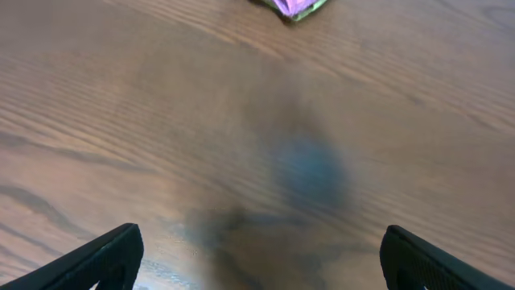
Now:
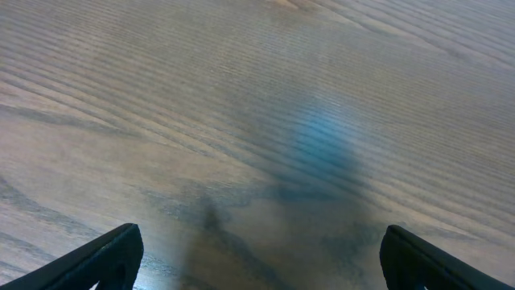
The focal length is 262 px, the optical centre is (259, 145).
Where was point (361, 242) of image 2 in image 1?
[325, 258]
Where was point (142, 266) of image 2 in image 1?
[157, 275]
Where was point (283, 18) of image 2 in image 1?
[271, 69]
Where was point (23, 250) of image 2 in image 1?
hidden
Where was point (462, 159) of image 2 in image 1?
[411, 191]
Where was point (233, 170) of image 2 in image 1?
[227, 200]
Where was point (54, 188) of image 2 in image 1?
[89, 214]
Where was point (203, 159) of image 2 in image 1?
[204, 191]
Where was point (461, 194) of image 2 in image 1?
[408, 220]
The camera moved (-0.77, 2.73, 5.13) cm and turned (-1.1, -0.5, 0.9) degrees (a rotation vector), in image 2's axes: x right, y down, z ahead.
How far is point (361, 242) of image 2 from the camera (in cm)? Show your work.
In image 1: (325, 258)
Lens distortion: small
Without the rotation = (325, 258) rotated by (1.1, 0.5, -0.9) degrees = (329, 251)
Disparity in x = 329 - 361 = -32 px
Pixels from centre = 329 - 259 = 70 px
Depth = (focal length · move right - pixels from centre · move ahead) / disparity = (262 · (-0.77) - 70 · 5.13) / (-32) = (-201.74 - 359.1) / (-32) = -560.84 / (-32) = 17.5 cm
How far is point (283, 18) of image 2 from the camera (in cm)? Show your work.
In image 1: (271, 69)
Lens distortion: small
Without the rotation = (271, 69) rotated by (1.1, 0.5, -0.9) degrees = (272, 63)
Disparity in y = 63 - 18 = 45 px
Pixels from centre = 63 - 145 = -82 px
Depth = (focal length · move down - pixels from centre · move ahead) / disparity = (262 · 2.73 - (-82) · 5.13) / 45 = (715.26 - (-420.66)) / 45 = 1135.92 / 45 = 25.2 cm
